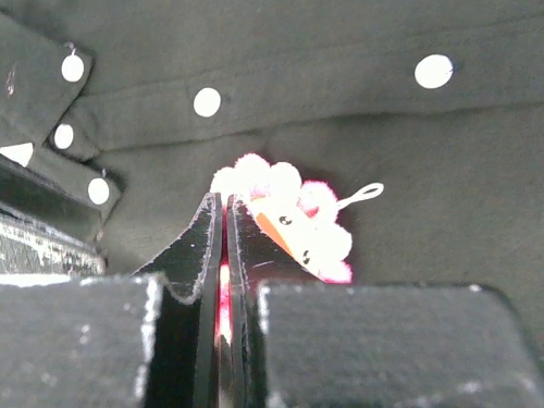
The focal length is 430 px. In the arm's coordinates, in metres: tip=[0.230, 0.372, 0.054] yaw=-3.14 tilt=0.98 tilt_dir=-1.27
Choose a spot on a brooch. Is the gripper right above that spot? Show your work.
Brooch: pixel (301, 213)
Spot straight below the gripper: (258, 197)
Error right in the image ~ 0.021 m
Error up in the image ~ -0.005 m
Image right, in the arm's axes = (cos(yaw), sin(yaw)) = (cos(-3.14), sin(-3.14)) = (-1.000, -0.002)
Image up, in the arm's axes = (-sin(yaw), cos(yaw)) = (0.002, -1.000)
Move = error right * image right + error up * image up = 0.021 * (-1.000, -0.002) + (-0.005) * (0.002, -1.000) = (-0.021, 0.005) m
Goal = tip + move = (0.230, 0.372) + (-0.021, 0.005) = (0.209, 0.377) m
Length of the move = sqrt((-0.021)**2 + 0.005**2) = 0.022 m
Lined up (within 0.02 m)? 0.022 >= 0.02, so no
